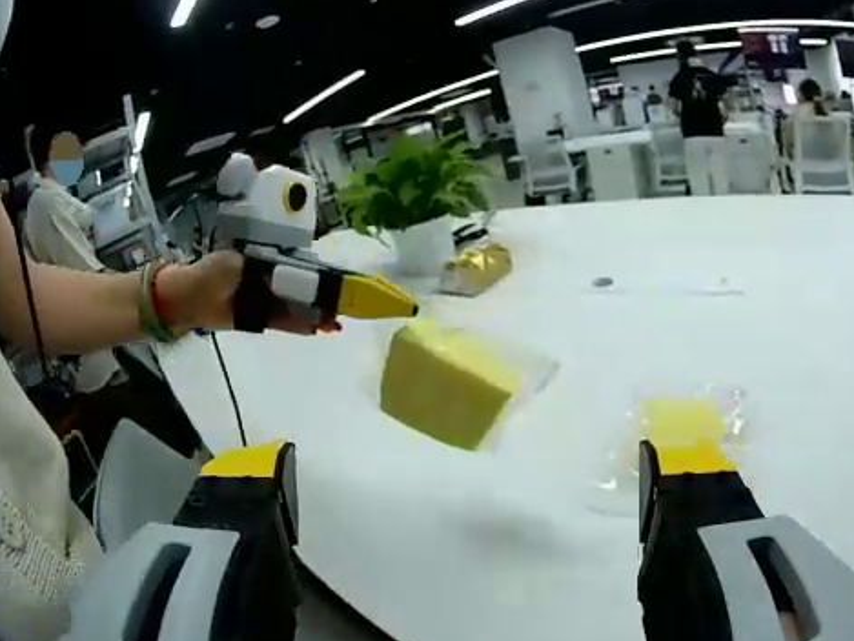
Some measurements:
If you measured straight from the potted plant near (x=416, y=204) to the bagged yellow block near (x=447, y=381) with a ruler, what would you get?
68.1 cm

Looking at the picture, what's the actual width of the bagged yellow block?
8.1 cm

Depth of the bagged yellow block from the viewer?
22.6 cm

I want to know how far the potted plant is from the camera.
85.9 cm

